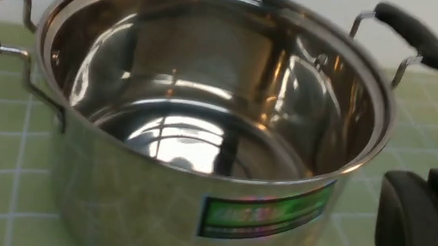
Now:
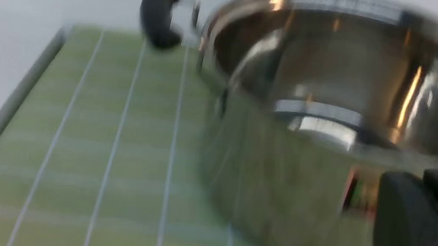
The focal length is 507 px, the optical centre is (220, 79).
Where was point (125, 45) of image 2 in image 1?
out of view
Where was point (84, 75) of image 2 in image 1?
out of view
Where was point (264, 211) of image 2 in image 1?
[120, 240]
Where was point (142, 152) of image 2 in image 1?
out of view
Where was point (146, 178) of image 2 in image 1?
out of view
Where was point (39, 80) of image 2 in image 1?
out of view
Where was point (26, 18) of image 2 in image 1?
out of view
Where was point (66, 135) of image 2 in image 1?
out of view
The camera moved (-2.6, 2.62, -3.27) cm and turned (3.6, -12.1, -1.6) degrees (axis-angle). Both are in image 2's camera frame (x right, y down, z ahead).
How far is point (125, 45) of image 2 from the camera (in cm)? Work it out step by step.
Match in image 1: out of view, so can't triangulate
Depth ≈ 57.7 cm
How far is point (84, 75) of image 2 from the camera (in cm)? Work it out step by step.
Match in image 1: out of view, so can't triangulate
Depth ≈ 51.4 cm
